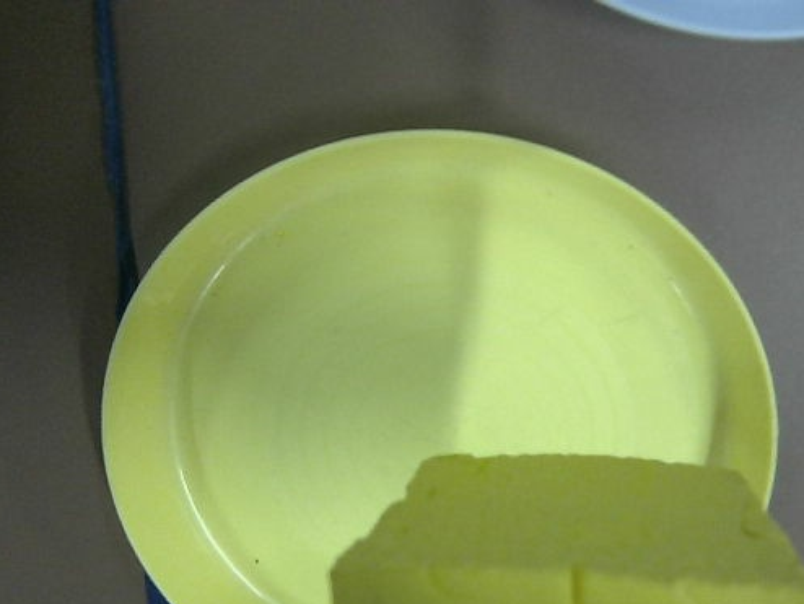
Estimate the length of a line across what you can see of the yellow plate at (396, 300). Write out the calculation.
Real size ≈ 21.3 cm
Edges: (124, 527), (698, 245)
Apparent size = √((698 - 124)² + (527 - 245)²) = 640 px
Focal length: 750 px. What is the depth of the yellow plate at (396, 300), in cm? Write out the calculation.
Depth = focal length × real size / apparent size = 750 × 21.3 / 640 = 25.0 cm
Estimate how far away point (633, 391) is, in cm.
25.8
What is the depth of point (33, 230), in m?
0.23
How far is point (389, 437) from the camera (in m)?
0.26
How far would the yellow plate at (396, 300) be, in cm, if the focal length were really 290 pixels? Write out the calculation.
Depth = focal length × real size / apparent size = 290 × 21.3 / 640 = 9.7 cm
